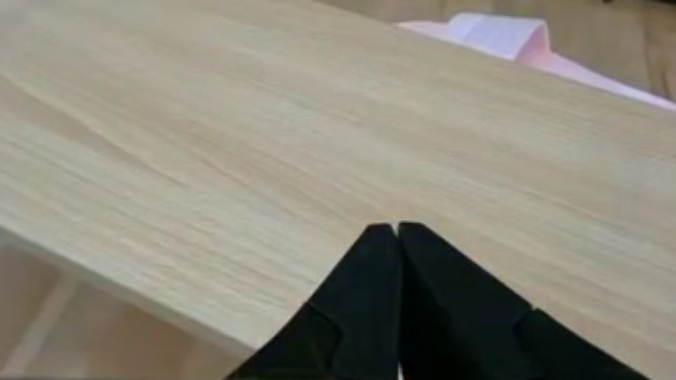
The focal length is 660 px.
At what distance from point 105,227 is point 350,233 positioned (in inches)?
3.75

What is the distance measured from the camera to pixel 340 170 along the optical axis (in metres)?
0.286

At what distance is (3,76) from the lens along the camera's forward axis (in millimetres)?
310

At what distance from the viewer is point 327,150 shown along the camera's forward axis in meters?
0.294

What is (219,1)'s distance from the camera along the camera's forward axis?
14.36 inches

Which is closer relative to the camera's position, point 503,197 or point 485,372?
point 485,372

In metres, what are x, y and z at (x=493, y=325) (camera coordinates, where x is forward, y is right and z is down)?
(0.072, 0.016, 0.014)

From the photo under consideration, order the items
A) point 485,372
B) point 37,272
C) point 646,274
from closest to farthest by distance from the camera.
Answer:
1. point 485,372
2. point 646,274
3. point 37,272

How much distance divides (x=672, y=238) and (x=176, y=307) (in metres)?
0.198

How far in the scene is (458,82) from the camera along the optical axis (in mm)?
331

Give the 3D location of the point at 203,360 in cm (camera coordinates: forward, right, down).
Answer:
(38.1, -7.7, 9.6)

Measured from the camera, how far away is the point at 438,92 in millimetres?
325

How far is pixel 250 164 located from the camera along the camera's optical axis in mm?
284

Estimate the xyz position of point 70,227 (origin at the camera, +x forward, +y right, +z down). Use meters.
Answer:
(0.254, -0.103, 0.014)

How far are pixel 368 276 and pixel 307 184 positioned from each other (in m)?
0.196

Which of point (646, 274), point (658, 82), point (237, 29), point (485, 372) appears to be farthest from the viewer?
point (658, 82)

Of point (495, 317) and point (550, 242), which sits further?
point (550, 242)

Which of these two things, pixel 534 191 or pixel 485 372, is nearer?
pixel 485 372

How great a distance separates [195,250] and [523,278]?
0.125 metres

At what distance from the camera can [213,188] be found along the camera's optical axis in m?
0.273

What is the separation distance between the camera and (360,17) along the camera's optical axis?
0.364 m

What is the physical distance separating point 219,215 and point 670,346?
0.172m

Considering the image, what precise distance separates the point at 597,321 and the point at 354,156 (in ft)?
0.383
